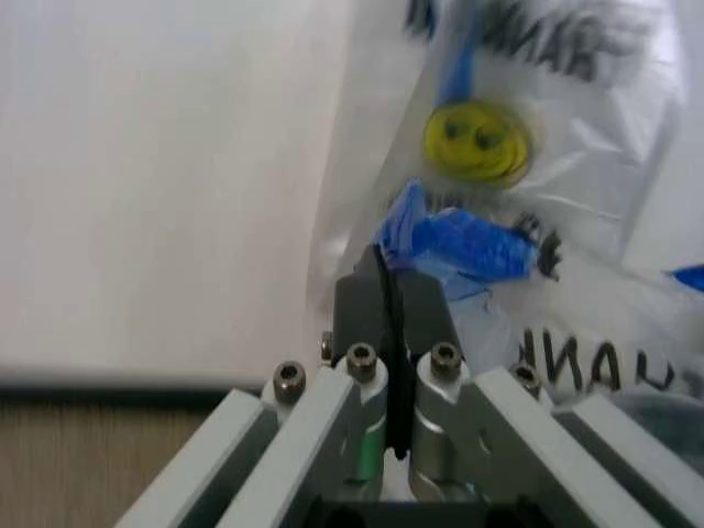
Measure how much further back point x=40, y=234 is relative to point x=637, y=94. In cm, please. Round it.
about 6cm
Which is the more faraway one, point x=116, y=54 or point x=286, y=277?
point x=286, y=277
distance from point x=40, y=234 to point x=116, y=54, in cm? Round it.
about 18cm
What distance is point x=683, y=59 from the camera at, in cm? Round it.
about 32cm
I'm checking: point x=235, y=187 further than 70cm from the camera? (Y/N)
N
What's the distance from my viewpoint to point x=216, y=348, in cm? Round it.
about 49cm
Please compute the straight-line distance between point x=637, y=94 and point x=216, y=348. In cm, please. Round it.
about 52cm
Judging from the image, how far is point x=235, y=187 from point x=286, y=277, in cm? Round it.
about 11cm
